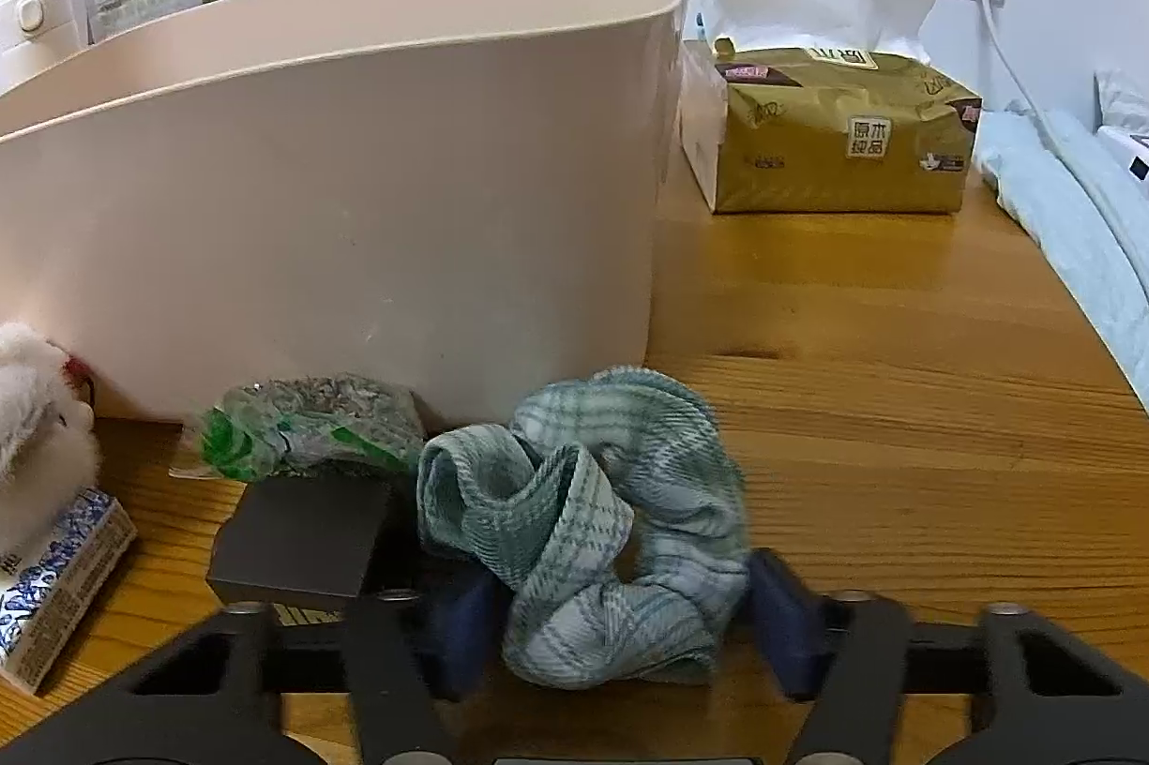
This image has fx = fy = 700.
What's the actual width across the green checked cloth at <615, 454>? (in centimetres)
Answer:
6.1 cm
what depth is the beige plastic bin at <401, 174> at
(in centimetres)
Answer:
13.7 cm
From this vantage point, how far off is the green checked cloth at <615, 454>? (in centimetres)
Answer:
13.4 cm
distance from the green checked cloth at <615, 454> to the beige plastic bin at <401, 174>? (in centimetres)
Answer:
7.4 cm
